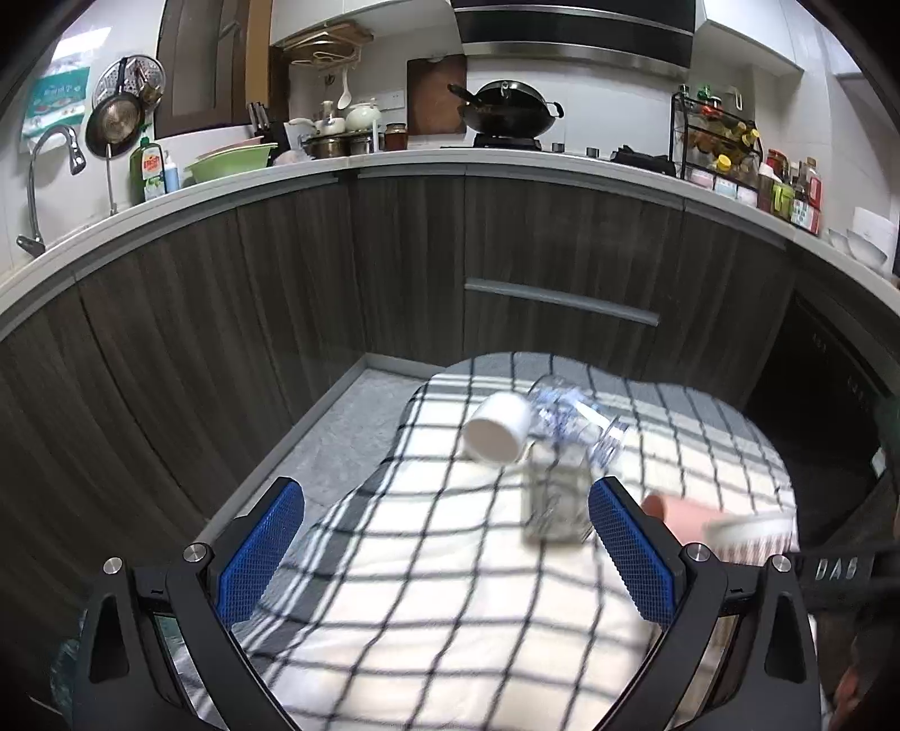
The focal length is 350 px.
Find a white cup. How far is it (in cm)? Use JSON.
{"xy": [495, 435], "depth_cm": 35.6}
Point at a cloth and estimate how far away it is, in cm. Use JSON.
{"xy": [414, 610], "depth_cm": 24.7}
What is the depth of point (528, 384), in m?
0.501
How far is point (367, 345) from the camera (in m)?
1.296
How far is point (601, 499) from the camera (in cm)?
10.0
